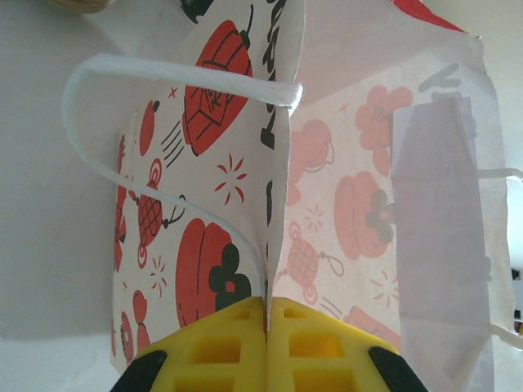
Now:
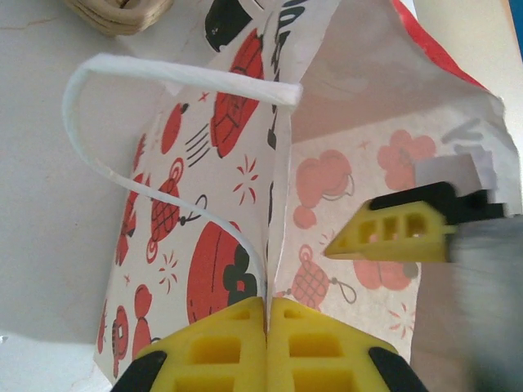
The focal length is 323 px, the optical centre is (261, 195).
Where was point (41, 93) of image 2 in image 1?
[7, 85]
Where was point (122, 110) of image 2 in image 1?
[98, 96]
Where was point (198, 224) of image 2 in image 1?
[180, 226]
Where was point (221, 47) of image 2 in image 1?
[198, 18]
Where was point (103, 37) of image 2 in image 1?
[67, 15]
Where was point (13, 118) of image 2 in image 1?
out of view
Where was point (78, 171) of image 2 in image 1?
[59, 166]
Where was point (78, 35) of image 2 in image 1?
[39, 15]
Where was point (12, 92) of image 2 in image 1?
out of view
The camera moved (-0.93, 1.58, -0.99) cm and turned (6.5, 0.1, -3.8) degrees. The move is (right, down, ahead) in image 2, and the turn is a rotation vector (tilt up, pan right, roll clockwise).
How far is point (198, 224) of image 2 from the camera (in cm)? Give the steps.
Match in image 1: (180, 226)
Lens distortion: small
With the camera's turn undone = (180, 226) rotated by (-6.5, -0.1, 3.8) degrees = (175, 258)
Disparity in y = 258 - 224 = 34 px
Pixels from centre = 258 - 195 = 63 px
Depth = (focal length · move down - pixels from centre · move ahead) / disparity = (323 · 1.58 - 63 · (-0.99)) / 34 = (510.34 - (-62.37)) / 34 = 572.71 / 34 = 16.8 cm
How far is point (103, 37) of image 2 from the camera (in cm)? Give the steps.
Match in image 1: (67, 15)
Lens distortion: small
With the camera's turn undone = (67, 15) rotated by (-6.5, -0.1, 3.8) degrees = (88, 49)
Disparity in x = 88 - 103 = -15 px
Pixels from centre = 88 - 261 = -173 px
Depth = (focal length · move right - pixels from centre · move ahead) / disparity = (323 · (-0.93) - (-173) · (-0.99)) / (-15) = (-300.39 - 171.27) / (-15) = -471.66 / (-15) = 31.4 cm
